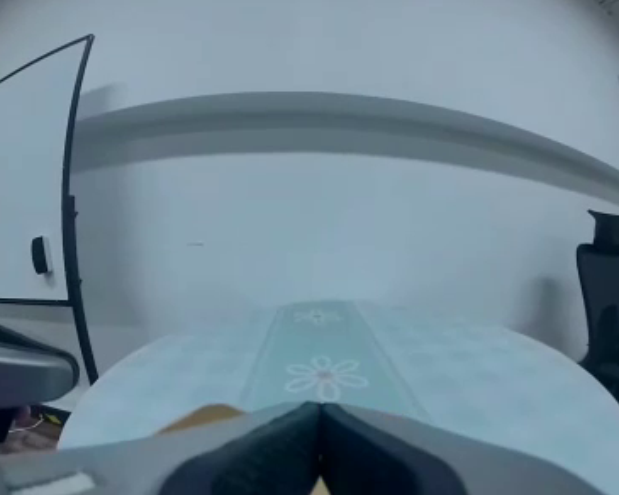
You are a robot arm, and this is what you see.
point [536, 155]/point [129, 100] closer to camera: point [129, 100]
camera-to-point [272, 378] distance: 43.1 centimetres
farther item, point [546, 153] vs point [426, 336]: point [546, 153]
